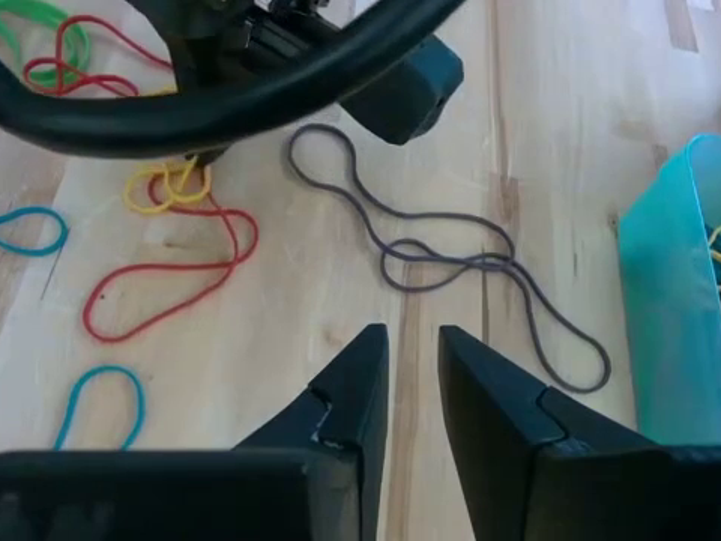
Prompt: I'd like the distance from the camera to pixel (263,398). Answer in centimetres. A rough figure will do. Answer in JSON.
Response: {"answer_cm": 22}

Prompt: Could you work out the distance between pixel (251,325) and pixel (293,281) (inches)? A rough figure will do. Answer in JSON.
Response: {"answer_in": 1}

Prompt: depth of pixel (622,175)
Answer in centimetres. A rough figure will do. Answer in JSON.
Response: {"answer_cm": 30}

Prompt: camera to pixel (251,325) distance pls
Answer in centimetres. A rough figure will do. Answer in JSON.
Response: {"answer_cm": 24}

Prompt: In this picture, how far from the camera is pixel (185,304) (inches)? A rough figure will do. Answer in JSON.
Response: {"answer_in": 9}

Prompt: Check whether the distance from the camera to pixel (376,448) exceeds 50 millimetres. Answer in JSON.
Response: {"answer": true}

